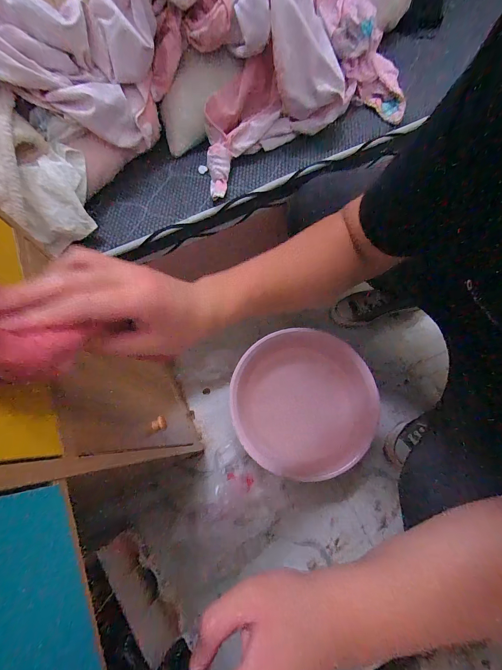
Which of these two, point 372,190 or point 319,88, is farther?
point 372,190

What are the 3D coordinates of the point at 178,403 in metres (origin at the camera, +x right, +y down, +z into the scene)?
(-0.207, 0.197, 0.774)

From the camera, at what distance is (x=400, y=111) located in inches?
22.22

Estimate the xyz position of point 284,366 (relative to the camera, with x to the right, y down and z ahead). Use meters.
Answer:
(0.100, 0.093, 0.812)

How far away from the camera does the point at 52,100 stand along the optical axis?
1.419 feet

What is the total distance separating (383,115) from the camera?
58.2 centimetres

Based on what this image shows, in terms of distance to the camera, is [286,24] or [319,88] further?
[319,88]

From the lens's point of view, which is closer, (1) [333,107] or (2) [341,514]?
(1) [333,107]

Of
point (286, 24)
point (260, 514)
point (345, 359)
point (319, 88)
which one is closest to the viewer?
point (286, 24)

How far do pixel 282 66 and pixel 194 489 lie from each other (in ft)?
3.092

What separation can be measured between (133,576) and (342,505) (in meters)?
0.525

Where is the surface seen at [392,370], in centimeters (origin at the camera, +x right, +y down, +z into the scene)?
(41.7, 10.7, 80.5)

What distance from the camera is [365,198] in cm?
63.3

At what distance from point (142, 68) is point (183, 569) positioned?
108.8cm

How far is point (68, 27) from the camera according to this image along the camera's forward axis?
1.367 ft

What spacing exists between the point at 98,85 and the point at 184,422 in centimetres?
74.4

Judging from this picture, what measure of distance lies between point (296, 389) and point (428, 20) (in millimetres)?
998

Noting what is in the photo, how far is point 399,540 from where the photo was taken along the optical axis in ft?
0.933

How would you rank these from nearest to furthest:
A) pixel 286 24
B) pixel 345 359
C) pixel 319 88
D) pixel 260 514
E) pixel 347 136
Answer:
pixel 286 24 < pixel 319 88 < pixel 347 136 < pixel 260 514 < pixel 345 359

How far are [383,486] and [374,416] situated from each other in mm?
173

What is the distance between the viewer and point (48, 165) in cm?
45.0

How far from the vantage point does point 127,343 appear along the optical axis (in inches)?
9.25

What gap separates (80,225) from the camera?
48.1 centimetres
